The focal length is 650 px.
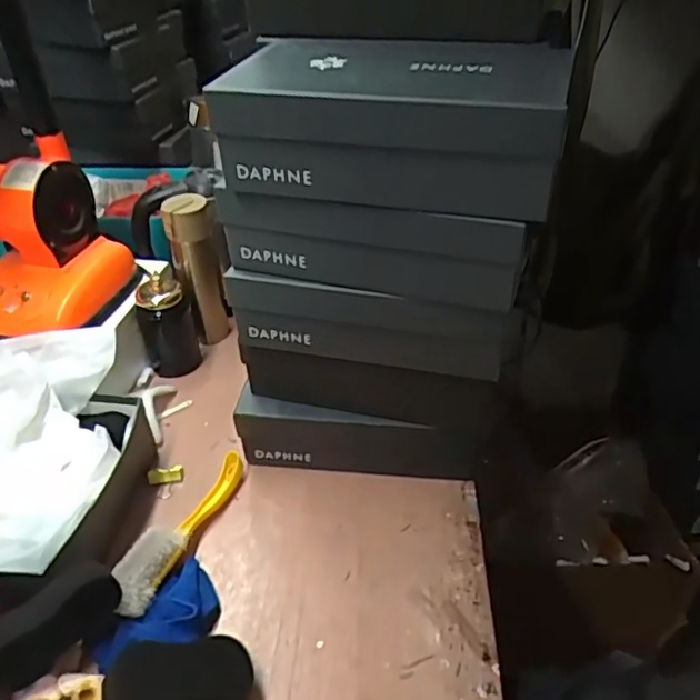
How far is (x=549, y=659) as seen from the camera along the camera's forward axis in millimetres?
1156

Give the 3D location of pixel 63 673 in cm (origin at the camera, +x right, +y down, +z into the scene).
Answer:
(-27.0, 30.5, 60.9)

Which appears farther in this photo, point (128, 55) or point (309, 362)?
point (128, 55)

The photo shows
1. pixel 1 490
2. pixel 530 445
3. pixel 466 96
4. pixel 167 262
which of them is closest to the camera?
pixel 466 96

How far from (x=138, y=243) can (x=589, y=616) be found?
0.977 meters

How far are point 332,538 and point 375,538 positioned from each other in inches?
1.92

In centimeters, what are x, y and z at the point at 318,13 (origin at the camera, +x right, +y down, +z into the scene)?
(-3.3, -35.1, 67.4)

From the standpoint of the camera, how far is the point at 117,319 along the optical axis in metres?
0.864

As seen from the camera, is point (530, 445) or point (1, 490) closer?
point (1, 490)

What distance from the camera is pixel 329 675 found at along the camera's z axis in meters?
0.628

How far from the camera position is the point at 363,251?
23.93 inches

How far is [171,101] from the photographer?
4.025ft

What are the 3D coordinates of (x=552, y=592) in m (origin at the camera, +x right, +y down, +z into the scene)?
(0.337, 0.403, 1.073)

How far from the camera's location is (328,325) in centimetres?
67.1

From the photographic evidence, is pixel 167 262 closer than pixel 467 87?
No

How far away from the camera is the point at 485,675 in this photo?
61.7 centimetres

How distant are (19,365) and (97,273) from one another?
20.1 cm

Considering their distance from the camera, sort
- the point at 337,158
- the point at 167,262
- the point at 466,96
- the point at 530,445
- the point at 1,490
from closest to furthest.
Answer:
the point at 466,96
the point at 337,158
the point at 1,490
the point at 167,262
the point at 530,445

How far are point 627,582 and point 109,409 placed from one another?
2.745 ft

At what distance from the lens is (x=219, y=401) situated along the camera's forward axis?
958 millimetres

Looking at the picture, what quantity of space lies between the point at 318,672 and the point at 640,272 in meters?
0.833

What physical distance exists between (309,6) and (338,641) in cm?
65.0

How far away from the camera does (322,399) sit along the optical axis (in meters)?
0.772
